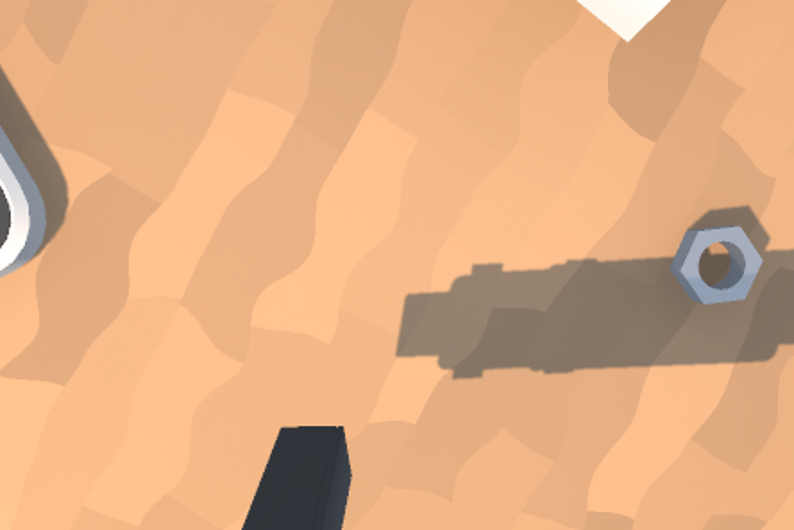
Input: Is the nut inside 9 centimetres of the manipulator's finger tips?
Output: Yes.
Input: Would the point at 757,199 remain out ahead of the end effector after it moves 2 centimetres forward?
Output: Yes.
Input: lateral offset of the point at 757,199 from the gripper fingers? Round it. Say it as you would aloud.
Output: Right by two centimetres.
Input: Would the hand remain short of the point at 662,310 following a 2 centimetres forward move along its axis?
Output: Yes.
